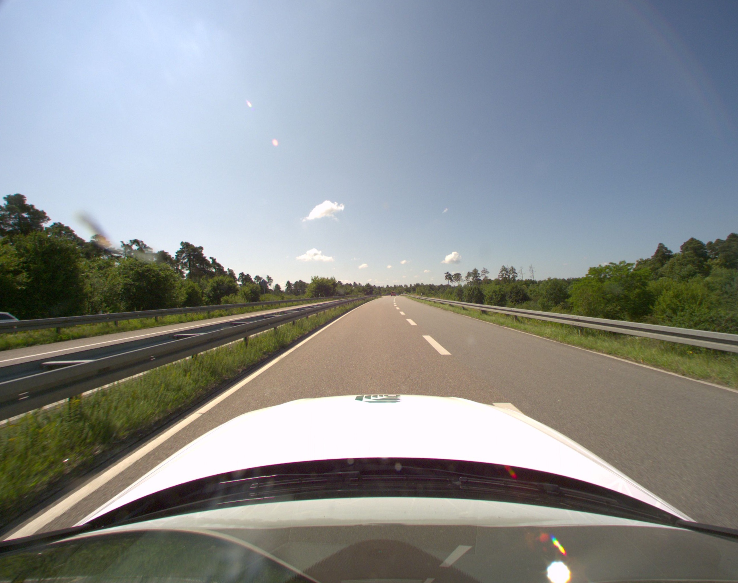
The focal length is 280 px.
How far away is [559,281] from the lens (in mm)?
70869

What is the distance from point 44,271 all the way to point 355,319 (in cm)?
2712

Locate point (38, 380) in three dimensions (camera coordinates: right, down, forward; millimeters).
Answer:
(-2934, 780, 2413)

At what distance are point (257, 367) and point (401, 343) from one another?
4.09 meters

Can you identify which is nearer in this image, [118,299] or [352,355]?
[352,355]

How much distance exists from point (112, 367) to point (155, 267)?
4155cm

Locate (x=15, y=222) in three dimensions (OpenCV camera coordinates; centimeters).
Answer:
(-5471, -1021, 4211)

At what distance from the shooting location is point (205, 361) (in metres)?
4.93

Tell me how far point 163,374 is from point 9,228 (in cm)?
6127

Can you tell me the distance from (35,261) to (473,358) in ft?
112

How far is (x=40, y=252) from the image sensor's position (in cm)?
2251

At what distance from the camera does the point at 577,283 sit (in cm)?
4708

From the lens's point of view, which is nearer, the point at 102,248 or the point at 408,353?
the point at 408,353

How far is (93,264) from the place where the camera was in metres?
40.9

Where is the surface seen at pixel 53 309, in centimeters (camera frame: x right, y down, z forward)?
(-2724, 164, 2346)

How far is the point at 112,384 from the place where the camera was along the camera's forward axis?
325cm

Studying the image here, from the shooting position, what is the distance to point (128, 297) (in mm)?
34236

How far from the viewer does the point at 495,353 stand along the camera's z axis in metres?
6.86

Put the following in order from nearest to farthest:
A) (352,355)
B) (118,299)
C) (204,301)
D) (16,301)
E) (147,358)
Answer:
(147,358)
(352,355)
(16,301)
(118,299)
(204,301)

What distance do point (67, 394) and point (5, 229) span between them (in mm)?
62415

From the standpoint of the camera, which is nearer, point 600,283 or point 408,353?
point 408,353

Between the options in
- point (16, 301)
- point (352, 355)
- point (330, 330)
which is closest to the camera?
point (352, 355)

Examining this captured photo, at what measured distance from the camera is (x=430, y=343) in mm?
8062
